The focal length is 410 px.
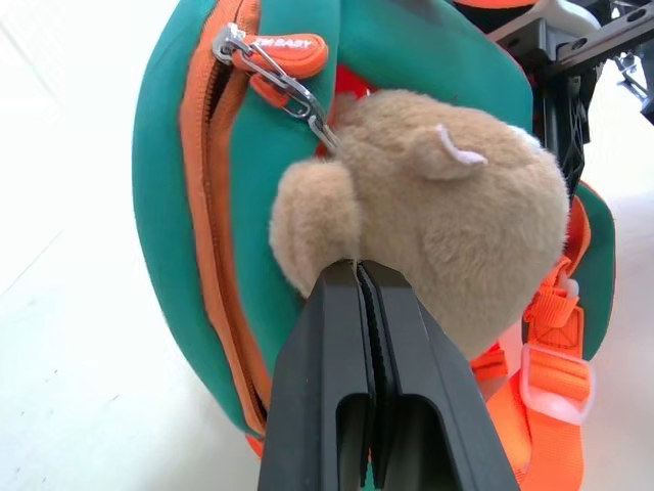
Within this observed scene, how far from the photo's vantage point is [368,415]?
0.059 m

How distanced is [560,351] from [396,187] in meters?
0.156

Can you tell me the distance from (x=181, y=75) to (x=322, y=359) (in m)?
0.089

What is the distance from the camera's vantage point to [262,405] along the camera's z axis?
0.421ft

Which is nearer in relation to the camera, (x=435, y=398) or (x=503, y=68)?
(x=435, y=398)

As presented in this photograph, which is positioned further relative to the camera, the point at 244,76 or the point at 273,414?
the point at 244,76

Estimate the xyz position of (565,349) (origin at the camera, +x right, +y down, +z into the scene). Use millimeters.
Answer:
(120, 52, 201)

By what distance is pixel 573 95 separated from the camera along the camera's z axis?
172 millimetres

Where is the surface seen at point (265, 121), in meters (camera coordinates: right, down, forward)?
(-0.016, -0.033, 0.104)

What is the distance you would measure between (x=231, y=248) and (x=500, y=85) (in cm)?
10.7

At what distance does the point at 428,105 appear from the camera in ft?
0.356

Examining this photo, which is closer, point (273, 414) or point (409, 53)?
point (273, 414)

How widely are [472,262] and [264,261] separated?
0.174 ft

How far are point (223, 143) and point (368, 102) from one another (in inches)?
1.61

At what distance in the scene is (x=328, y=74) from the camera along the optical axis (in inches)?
4.27

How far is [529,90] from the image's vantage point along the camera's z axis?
14.6cm

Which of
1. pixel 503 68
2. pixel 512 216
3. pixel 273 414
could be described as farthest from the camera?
pixel 503 68

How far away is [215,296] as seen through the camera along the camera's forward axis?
4.58 inches

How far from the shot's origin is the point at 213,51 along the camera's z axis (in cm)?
10.5

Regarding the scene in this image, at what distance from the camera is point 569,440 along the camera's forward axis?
0.190 metres

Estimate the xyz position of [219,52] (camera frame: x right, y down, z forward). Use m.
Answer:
(-0.028, -0.050, 0.103)

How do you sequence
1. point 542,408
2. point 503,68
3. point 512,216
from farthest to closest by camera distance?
point 542,408
point 503,68
point 512,216

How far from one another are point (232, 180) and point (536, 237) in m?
0.080
